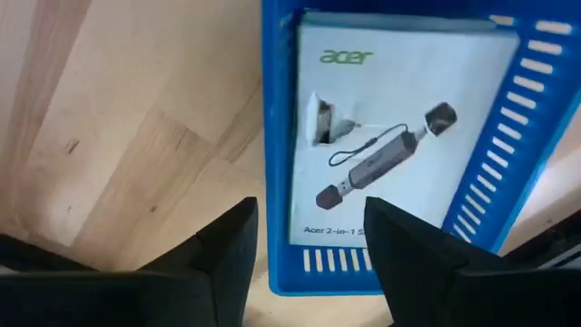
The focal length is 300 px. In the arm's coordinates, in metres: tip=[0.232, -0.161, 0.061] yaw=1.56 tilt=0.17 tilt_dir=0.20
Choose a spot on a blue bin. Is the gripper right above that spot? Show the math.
Blue bin: at (508, 163)
Going straight down, the gripper lands at: (308, 165)
Gap right in the image ≈ 0.085 m
Gap up in the image ≈ 0.007 m
Image right, in the arm's axes = (cos(yaw), sin(yaw)) = (cos(1.56), sin(1.56)) = (0.011, 1.000)
Image up, in the arm's axes = (-sin(yaw), cos(yaw)) = (-1.000, 0.011)
Move = gap right × image right + gap up × image up = 0.085 × (0.011, 1.000) + 0.007 × (-1.000, 0.011) = (-0.006, 0.085) m
New position = tip + move = (0.232, -0.161) + (-0.006, 0.085) = (0.226, -0.076) m
Distance to move = √((-0.006)² + 0.085²) = 0.085 m
Lined up (within 0.02 m)? 0.085 ≥ 0.02, so no
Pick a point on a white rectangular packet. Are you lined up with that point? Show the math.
White rectangular packet: at (390, 136)
Going straight down, the gripper lands at: (308, 165)
Gap right in the image ≈ 0.036 m
Gap up in the image ≈ 0.015 m
Image right, in the arm's axes = (cos(yaw), sin(yaw)) = (cos(1.56), sin(1.56)) = (0.011, 1.000)
Image up, in the arm's axes = (-sin(yaw), cos(yaw)) = (-1.000, 0.011)
Move = gap right × image right + gap up × image up = 0.036 × (0.011, 1.000) + 0.015 × (-1.000, 0.011) = (-0.015, 0.036) m
New position = tip + move = (0.232, -0.161) + (-0.015, 0.036) = (0.217, -0.125) m
Distance to move = √((-0.015)² + 0.036²) = 0.039 m
Lined up (within 0.02 m)? 0.039 ≥ 0.02, so no
